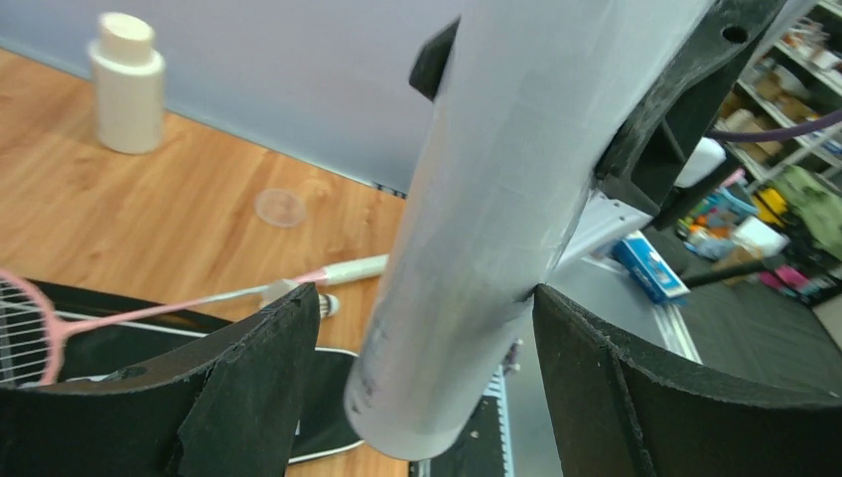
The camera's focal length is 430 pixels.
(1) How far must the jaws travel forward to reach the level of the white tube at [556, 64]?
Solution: 1.0 cm from the fingertips.
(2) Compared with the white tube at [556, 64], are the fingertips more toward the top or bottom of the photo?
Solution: The fingertips are closer to the bottom edge than the white tube at [556, 64].
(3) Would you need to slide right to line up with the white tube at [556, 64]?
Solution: Yes.
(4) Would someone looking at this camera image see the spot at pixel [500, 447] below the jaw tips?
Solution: Yes.
